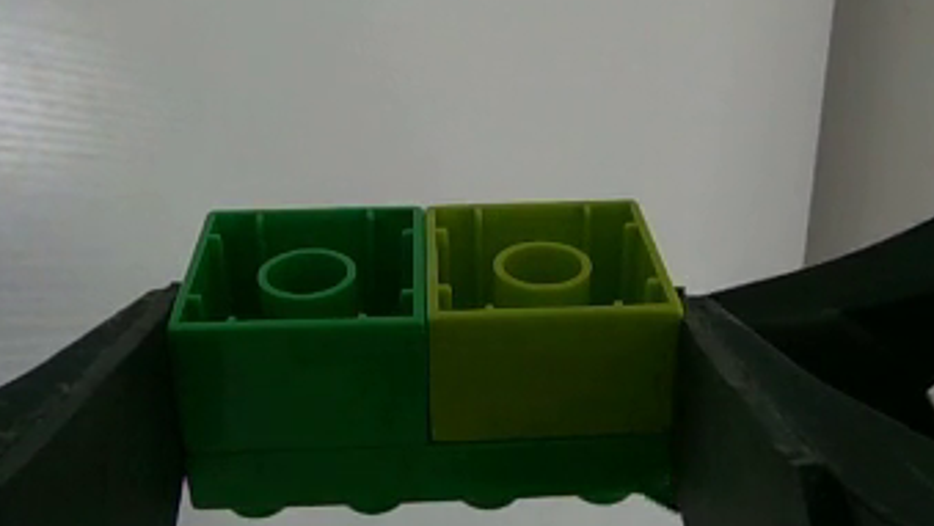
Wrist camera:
the lego block at <552, 298> real width:
31 millimetres.
the two-brick block at <472, 353> depth value:
133 millimetres.
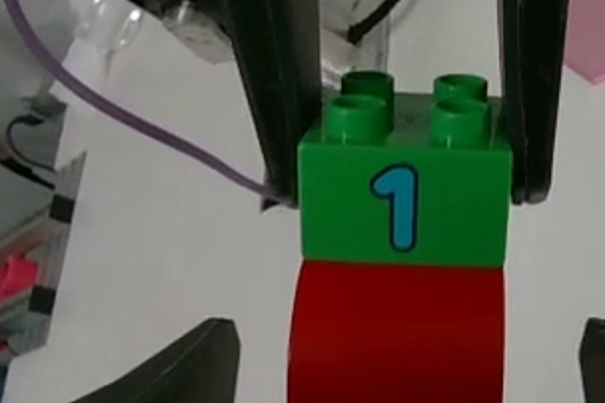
the block at <404, 172> real width:
31 millimetres.
the block at <404, 172> depth value:
116 millimetres.
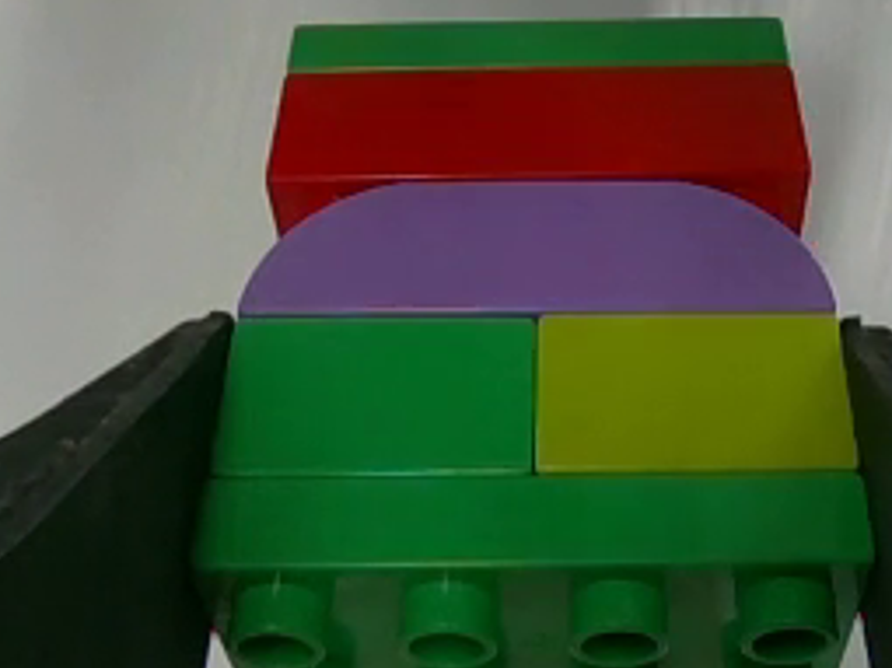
the green brick at <327, 396> depth value:
135 millimetres.
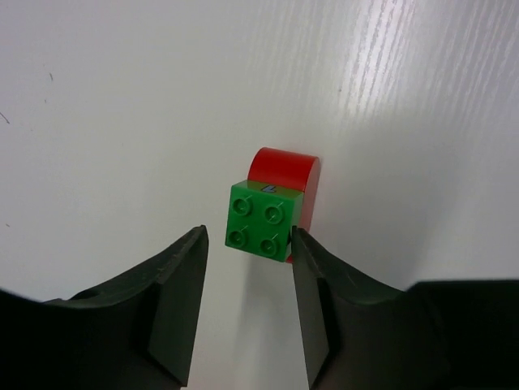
the small green lego at <263, 210> depth value:
149 millimetres.
